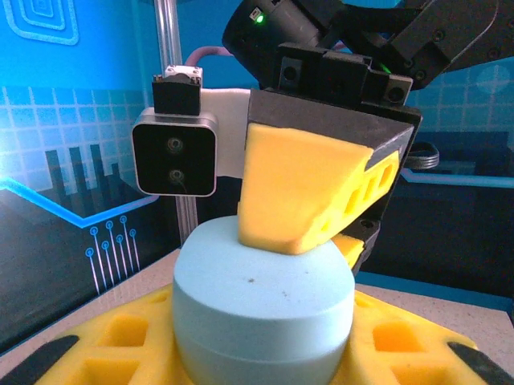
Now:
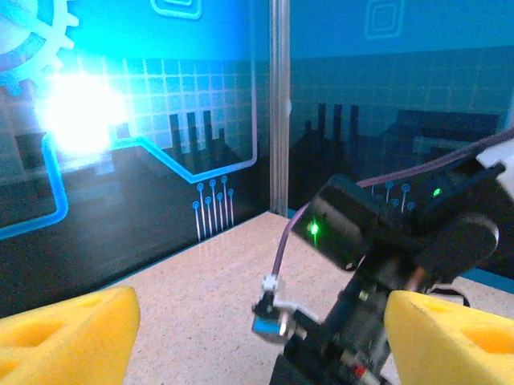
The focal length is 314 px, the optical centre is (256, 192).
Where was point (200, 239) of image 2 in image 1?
[99, 292]
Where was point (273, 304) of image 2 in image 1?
moved
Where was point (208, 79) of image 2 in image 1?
[93, 109]
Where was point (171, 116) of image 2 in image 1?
[48, 153]
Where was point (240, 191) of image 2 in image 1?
[144, 230]
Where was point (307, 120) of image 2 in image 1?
hidden
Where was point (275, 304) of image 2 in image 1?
moved
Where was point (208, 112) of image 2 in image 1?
[96, 146]
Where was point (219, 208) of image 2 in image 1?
[121, 253]
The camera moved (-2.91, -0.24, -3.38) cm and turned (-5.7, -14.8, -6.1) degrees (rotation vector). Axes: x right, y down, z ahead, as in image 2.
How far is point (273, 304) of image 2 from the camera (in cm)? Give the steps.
In image 1: it moved, so can't triangulate
Estimated depth ≈ 30.1 cm
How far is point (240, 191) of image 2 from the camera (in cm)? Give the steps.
In image 1: (144, 230)
Lens distortion: small
Without the rotation = (144, 230) rotated by (5.7, 14.8, 6.1) degrees = (228, 190)
Disparity in x = 228 − 240 = -12 px
Pixels from centre = 228 − 256 = -28 px
Depth = (focal length × move right − pixels from centre × move ahead) ÷ disparity = (314 × (-2.91) − (-28) × (-3.38)) ÷ (-12) = (-913.74 − 94.64) ÷ (-12) = -1008.38 ÷ (-12) = 84.0 cm
